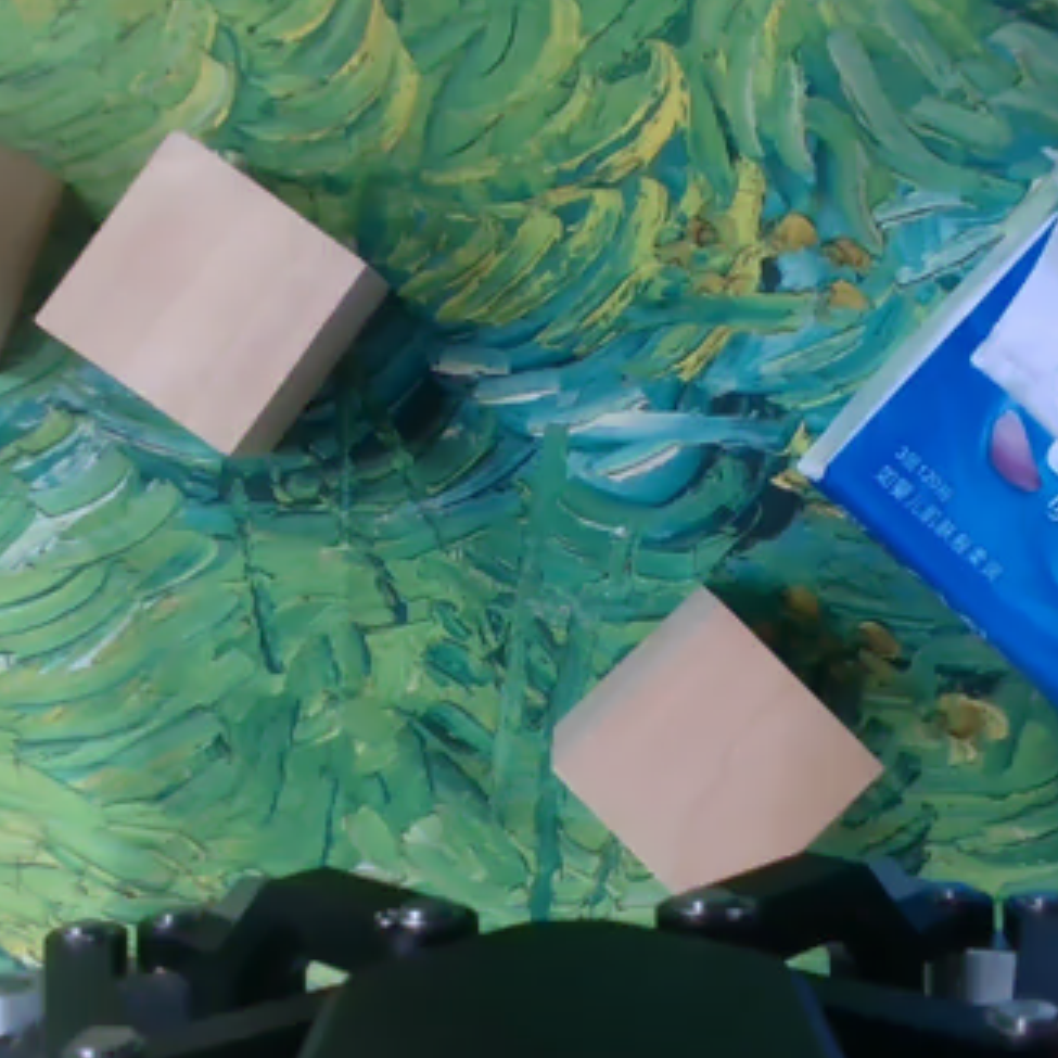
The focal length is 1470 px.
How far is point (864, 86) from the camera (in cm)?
42.7
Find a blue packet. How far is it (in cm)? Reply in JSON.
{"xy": [968, 493], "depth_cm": 38.3}
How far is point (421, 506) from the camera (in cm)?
42.5
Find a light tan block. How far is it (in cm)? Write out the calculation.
Location: (708, 756)
Opposite edges: (625, 843), (793, 675)
Apparent size = √((793 − 625)² + (843 − 675)²) = 238 px
Actual size ≈ 6.0 cm
Depth = focal length × actual size ÷ apparent size = 1470 × 6.0 ÷ 238 = 37.1 cm
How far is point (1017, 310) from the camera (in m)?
0.38
